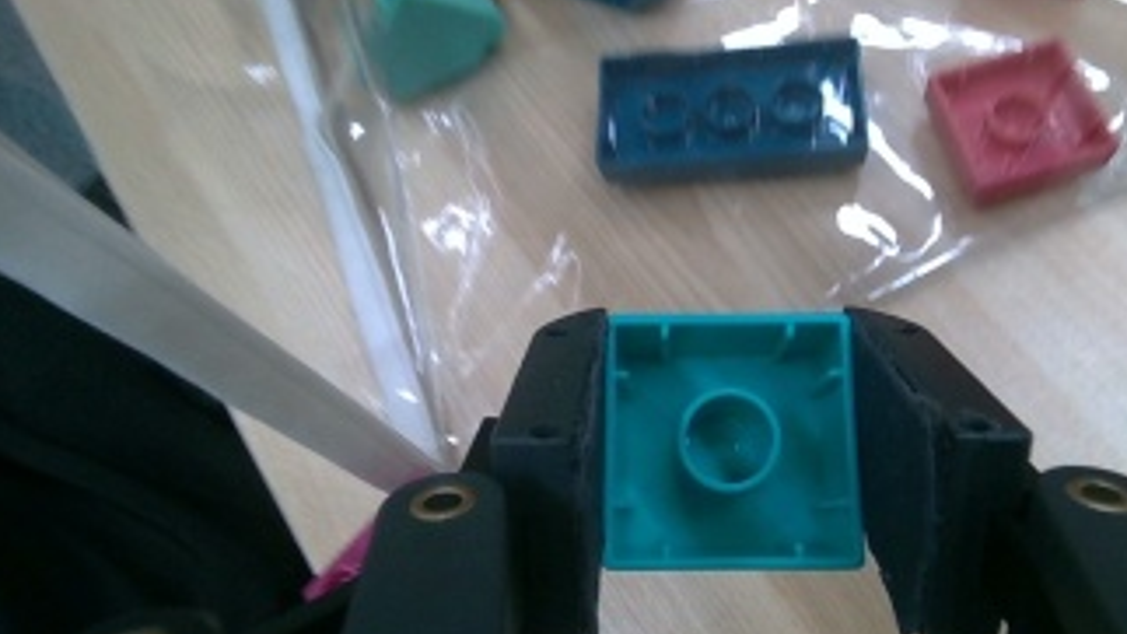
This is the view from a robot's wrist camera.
(1) If the teal block at x=729, y=432 were pushed to the red block at x=1020, y=120, would it move closer to the viewer or farther from the viewer?
1: closer 2: farther
Solution: 2: farther
(2) Which way, closer to the camera or farther from it, must the teal block at x=729, y=432 be carried to arrive at the blue brick at x=729, y=113?
1: farther 2: closer
Solution: 1: farther
(3) To place the teal block at x=729, y=432 at the blue brick at x=729, y=113, would a person move it down or up in the picture?
1: up 2: down
Solution: 1: up
(4) Which horizontal direction in the frame leads the red block at x=1020, y=120 to the blue brick at x=729, y=113?
1: left 2: right
Solution: 1: left
(5) To place the teal block at x=729, y=432 at the red block at x=1020, y=120, would a person move it down or up in the picture?
1: up 2: down
Solution: 1: up
(6) Which horizontal direction does the red block at x=1020, y=120 take toward the teal block at x=729, y=432 in this image, right or left?
1: right 2: left
Solution: 2: left
